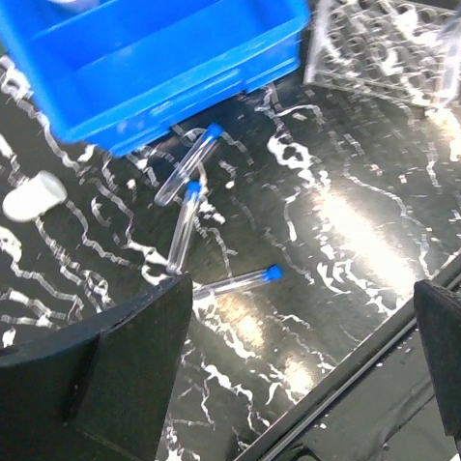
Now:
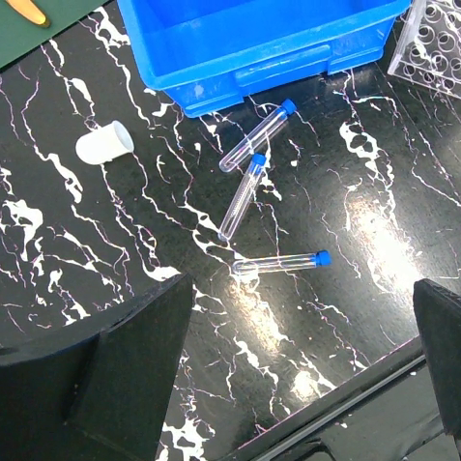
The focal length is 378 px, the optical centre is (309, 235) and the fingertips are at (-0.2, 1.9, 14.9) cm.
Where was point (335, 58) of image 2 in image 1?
[251, 77]
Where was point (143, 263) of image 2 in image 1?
[98, 307]
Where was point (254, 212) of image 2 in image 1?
[199, 239]
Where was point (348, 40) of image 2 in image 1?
[258, 59]
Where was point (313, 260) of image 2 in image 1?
[265, 275]
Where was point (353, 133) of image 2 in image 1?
[283, 145]
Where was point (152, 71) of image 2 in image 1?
[64, 122]
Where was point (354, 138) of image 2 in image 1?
[285, 150]
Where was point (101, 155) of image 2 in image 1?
[33, 208]
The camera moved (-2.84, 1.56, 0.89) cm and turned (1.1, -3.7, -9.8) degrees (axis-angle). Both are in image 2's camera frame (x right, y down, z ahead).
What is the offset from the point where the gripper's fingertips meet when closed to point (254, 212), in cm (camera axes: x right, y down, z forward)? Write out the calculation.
Match in image 1: (199, 239)
Lens distortion: small
With the camera's turn undone = (199, 239) rotated by (-1.1, 3.7, 9.8) degrees = (225, 230)
Parallax in x = 225 - 254 = -29 px
Pixels from centre = 225 - 309 = -84 px
Depth = (focal length · move right - pixels from centre · move ahead) / parallax = (378 · (-2.84) - (-84) · 0.89) / (-29) = (-1073.52 - (-74.76)) / (-29) = -998.76 / (-29) = 34.4 cm
Right of the camera = (x - centre x) · depth / focal length = (254 - 309) · 34.4 / 378 = -5.0 cm
Down from the camera = (y - centre y) · depth / focal length = (212 - 235) · 34.4 / 378 = -2.1 cm
Offset = (right, down, depth) - fingertips = (-5.0, -2.1, 34.4) - (-0.2, 1.9, 14.9) = (-4.8, -4.0, 19.5) cm
Is that point where the fingertips would close? no
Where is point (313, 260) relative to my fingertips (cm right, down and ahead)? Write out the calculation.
Match in image 1: (265, 275)
Lens distortion: small
With the camera's turn undone = (265, 275) rotated by (-1.1, 3.7, 9.8) degrees = (283, 276)
Parallax in x = 283 - 313 = -30 px
Pixels from centre = 283 - 309 = -26 px
Depth = (focal length · move right - pixels from centre · move ahead) / parallax = (378 · (-2.84) - (-26) · 0.89) / (-30) = (-1073.52 - (-23.14)) / (-30) = -1050.38 / (-30) = 35.0 cm
Right of the camera = (x - centre x) · depth / focal length = (313 - 309) · 35.0 / 378 = 0.4 cm
Down from the camera = (y - centre y) · depth / focal length = (260 - 235) · 35.0 / 378 = 2.3 cm
Offset = (right, down, depth) - fingertips = (0.4, 2.3, 35.0) - (-0.2, 1.9, 14.9) = (0.6, 0.4, 20.1) cm
Is that point where the fingertips would close? no
